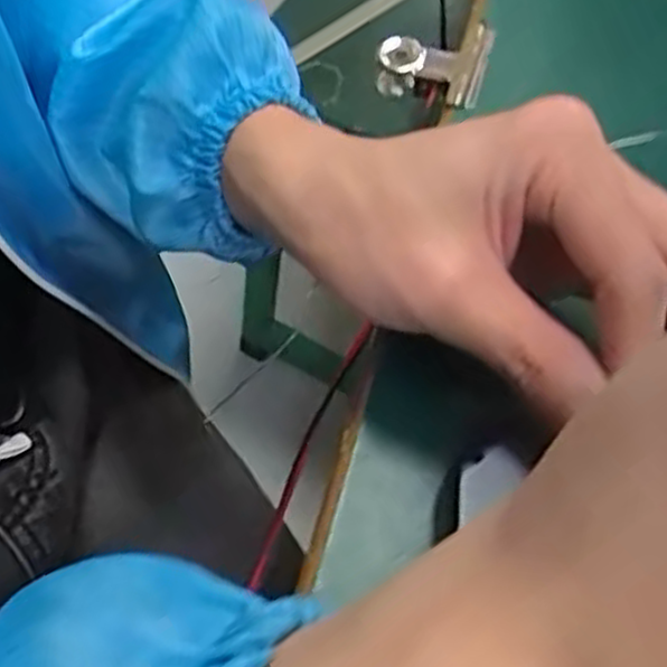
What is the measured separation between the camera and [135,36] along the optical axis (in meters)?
0.314

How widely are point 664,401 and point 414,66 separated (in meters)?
0.308

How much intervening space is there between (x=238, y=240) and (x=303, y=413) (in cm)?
77.4

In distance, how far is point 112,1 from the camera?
350 millimetres

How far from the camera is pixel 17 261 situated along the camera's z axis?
0.337m

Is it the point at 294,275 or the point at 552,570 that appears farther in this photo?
the point at 294,275

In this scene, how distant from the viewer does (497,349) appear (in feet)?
0.769

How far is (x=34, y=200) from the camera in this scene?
0.346m

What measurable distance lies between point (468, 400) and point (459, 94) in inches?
5.67

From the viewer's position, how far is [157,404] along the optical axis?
45.7 centimetres

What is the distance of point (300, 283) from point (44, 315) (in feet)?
2.260

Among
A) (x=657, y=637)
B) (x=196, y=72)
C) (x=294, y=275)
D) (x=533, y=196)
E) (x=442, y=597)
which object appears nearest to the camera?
(x=657, y=637)

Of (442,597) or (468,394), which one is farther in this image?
(468,394)

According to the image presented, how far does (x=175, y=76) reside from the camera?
289 mm

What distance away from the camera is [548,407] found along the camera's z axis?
9.00 inches

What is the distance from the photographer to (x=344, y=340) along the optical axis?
1039 mm

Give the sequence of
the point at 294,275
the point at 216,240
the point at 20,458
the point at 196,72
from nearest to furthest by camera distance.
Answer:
1. the point at 196,72
2. the point at 216,240
3. the point at 20,458
4. the point at 294,275

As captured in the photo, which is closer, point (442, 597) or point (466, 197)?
point (442, 597)

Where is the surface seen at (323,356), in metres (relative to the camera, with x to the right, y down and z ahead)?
(-0.012, 0.027, 1.063)

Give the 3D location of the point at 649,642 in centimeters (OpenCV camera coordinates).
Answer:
(2.9, 2.9, 8.5)

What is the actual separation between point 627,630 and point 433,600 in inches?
1.13

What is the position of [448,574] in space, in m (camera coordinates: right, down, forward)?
(0.014, 0.029, 0.109)

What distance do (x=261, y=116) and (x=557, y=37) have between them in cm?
24.7
